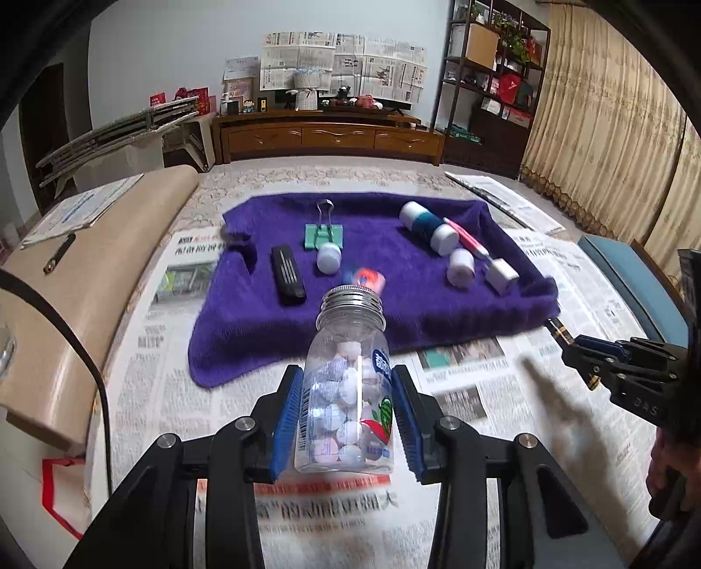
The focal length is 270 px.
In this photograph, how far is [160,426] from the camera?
147mm

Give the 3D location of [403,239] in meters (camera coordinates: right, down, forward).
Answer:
(0.070, -0.080, 0.320)

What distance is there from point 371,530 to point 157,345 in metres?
0.218

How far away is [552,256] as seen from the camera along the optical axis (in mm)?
346

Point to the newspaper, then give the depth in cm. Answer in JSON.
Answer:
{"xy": [548, 438], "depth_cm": 15.9}

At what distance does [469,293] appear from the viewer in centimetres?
26.4

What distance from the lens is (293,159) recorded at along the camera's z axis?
1.774 m

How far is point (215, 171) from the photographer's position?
161.4cm

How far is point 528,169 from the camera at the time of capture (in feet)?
6.871

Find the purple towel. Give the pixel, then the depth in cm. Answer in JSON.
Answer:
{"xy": [394, 307], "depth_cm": 19.6}

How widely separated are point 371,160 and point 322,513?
2.132m

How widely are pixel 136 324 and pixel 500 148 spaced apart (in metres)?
2.958

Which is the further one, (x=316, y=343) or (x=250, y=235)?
(x=250, y=235)

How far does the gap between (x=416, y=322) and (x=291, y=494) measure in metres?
0.149

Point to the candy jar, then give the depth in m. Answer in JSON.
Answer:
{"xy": [346, 390], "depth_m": 0.095}

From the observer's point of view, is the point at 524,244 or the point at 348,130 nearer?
the point at 524,244

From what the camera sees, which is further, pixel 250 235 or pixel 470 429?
pixel 250 235

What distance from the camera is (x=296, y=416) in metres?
0.098

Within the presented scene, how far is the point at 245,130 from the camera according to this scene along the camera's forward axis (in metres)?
1.573

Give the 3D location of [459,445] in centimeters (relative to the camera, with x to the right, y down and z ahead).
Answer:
(3.3, 4.1, 6.5)
